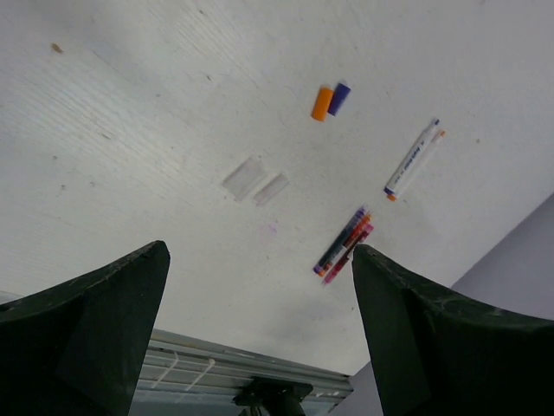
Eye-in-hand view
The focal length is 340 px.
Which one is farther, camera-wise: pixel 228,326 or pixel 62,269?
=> Pixel 228,326.
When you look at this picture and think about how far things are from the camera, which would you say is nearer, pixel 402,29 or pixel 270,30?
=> Pixel 270,30.
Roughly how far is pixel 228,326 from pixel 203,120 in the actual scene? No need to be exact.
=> About 31 cm.
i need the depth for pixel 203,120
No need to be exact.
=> About 30 cm.
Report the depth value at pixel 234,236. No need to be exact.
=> About 39 cm.
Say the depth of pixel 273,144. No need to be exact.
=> About 34 cm.
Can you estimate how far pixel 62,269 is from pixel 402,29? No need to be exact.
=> About 40 cm.
